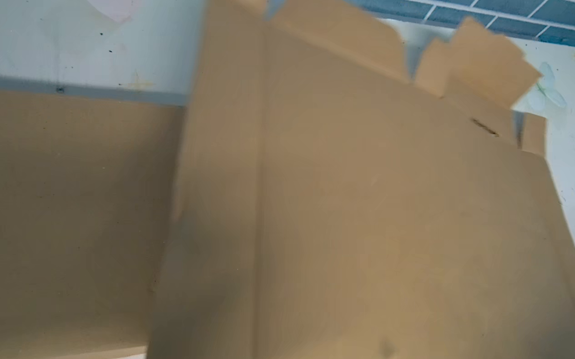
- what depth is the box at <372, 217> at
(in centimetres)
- roughly 22.1cm
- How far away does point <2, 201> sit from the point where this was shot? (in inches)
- roughly 7.8in
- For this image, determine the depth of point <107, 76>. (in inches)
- roughly 12.1in
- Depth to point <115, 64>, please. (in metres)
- roughly 0.314m
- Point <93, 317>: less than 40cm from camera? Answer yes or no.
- yes
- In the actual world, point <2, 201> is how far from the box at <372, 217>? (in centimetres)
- roughly 24.0cm
